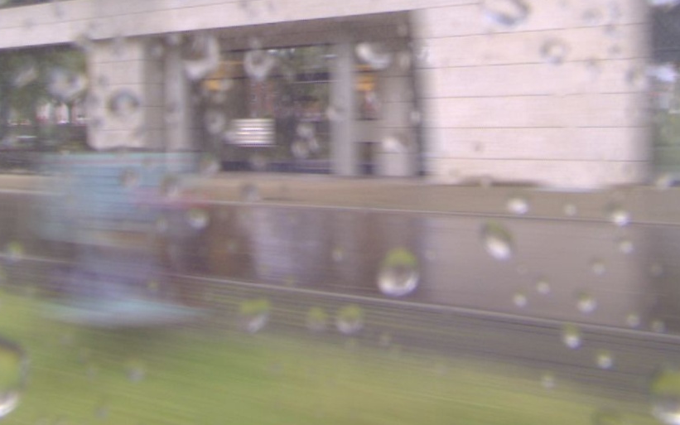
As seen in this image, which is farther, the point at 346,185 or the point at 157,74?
the point at 157,74

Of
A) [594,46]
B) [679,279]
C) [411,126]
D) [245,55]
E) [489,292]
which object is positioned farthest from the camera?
[245,55]

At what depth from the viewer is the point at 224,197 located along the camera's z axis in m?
15.4

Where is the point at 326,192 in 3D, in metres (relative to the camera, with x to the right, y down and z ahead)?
(-0.25, -0.39, 16.06)

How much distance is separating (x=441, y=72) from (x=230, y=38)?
7.95m

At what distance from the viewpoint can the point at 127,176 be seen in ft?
14.2

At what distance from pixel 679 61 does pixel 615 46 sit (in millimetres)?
1130

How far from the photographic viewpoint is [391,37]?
65.1ft

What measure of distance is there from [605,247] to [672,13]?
14.2ft

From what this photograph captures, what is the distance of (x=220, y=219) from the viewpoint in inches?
493

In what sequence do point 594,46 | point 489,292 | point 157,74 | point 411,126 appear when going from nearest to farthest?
point 594,46 < point 489,292 < point 411,126 < point 157,74

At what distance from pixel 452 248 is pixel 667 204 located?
16.3 ft

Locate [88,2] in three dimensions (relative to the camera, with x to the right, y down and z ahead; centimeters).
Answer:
(-704, -564, 2234)

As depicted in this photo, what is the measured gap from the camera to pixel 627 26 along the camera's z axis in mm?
14780

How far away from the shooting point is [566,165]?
15.6 metres

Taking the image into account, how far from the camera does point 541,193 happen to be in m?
14.9

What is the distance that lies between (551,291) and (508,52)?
457 cm

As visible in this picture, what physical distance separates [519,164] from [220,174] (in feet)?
26.8

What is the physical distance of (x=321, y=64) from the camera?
25.7 meters

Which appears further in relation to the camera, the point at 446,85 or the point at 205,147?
the point at 205,147

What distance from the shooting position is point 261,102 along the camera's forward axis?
981 inches

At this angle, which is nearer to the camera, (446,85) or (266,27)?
(446,85)

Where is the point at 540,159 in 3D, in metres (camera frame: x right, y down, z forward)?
(3.94, -1.00, 15.97)
